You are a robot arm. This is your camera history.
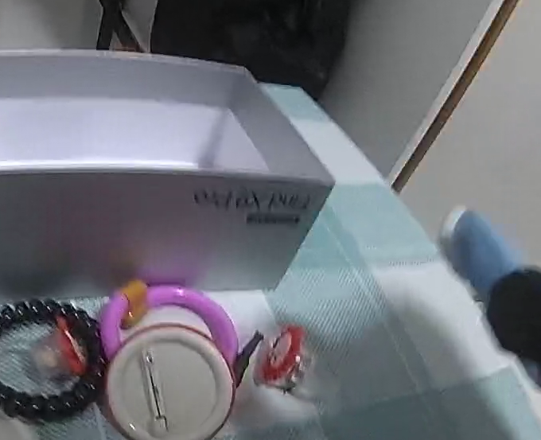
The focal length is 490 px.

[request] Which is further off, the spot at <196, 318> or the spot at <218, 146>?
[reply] Farther: the spot at <218, 146>
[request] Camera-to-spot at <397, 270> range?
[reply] Estimated at 27.5 centimeters.
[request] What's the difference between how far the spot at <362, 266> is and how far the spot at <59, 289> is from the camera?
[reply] The spot at <362, 266> sits 9.2 centimeters further back.
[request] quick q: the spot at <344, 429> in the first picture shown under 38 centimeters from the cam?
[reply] yes
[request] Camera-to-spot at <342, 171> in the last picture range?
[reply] Approximately 33.6 centimeters.
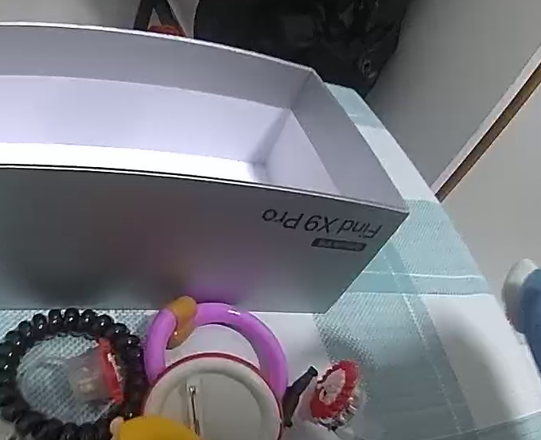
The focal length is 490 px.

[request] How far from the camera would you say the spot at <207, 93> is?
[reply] The camera is 22.7 centimeters from the spot at <207, 93>.
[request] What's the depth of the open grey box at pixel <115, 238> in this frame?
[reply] It's roughly 14.1 centimeters from the lens.
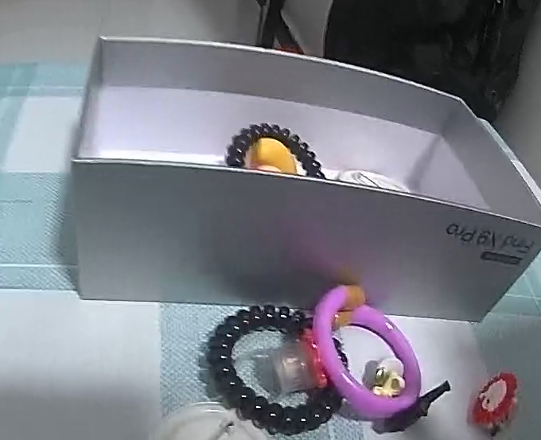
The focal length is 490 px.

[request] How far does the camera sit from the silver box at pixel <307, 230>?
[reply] The depth is 16.1 centimeters.
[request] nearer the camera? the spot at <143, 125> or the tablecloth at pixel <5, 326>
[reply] Looks like the tablecloth at pixel <5, 326>.
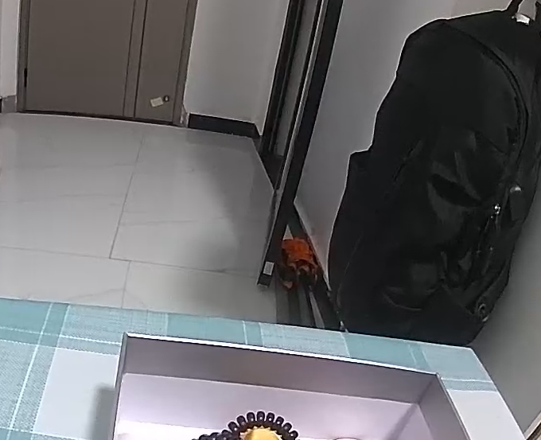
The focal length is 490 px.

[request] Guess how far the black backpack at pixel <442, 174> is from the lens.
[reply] About 51.3 centimeters.
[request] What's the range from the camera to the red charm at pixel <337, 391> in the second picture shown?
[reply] Roughly 16.0 centimeters.
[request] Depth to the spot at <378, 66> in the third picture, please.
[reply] Depth: 55.6 centimeters.
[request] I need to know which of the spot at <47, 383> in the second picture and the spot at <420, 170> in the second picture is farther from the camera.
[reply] That's the spot at <420, 170> in the second picture.
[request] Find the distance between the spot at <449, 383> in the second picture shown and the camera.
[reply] 21.3 centimeters.
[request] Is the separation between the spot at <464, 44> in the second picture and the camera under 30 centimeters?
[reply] no
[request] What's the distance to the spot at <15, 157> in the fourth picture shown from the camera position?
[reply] Depth: 170.8 centimeters.
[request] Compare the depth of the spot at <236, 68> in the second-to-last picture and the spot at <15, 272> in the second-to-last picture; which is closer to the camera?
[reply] Should be the spot at <15, 272> in the second-to-last picture.
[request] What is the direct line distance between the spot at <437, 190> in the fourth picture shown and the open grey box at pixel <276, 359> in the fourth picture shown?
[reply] Around 34.7 centimeters, point to point.
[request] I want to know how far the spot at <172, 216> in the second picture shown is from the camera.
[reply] 14.2 centimeters from the camera.
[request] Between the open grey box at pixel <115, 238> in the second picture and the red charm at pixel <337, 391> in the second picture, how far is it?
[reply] approx 8.9 centimeters
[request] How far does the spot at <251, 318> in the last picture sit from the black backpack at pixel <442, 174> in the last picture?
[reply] Close to 69.3 centimeters.
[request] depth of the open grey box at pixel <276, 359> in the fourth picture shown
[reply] 24.7 centimeters from the camera.
